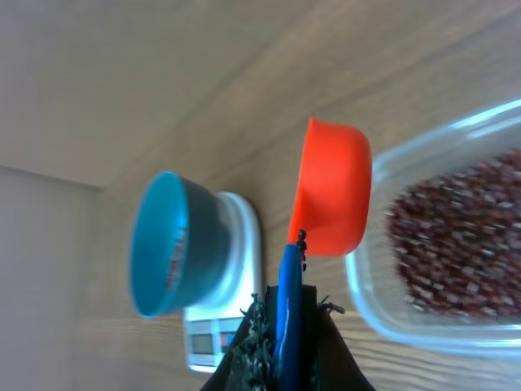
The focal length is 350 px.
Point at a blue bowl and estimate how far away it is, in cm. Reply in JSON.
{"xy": [170, 242], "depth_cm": 48.9}
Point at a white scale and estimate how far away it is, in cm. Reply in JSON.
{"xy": [212, 316], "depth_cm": 43.5}
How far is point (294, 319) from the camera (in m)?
0.074
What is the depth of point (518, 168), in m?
0.202
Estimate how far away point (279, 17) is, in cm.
46.9
